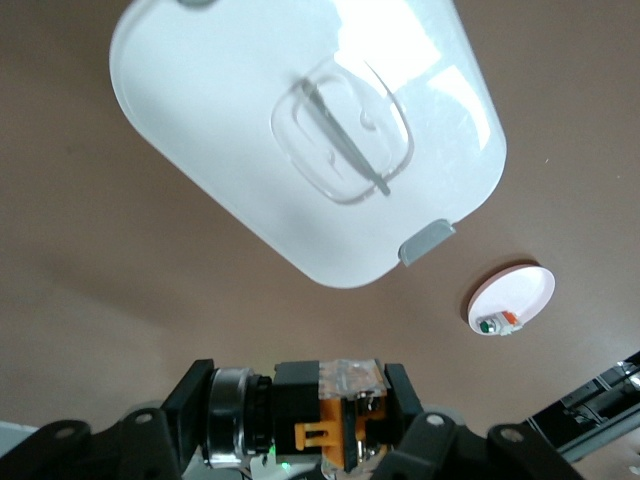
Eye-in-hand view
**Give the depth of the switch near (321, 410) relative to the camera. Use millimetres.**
132

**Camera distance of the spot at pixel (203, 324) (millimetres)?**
624

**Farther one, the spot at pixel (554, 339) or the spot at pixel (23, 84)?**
spot at pixel (554, 339)

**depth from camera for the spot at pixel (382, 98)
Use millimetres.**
311

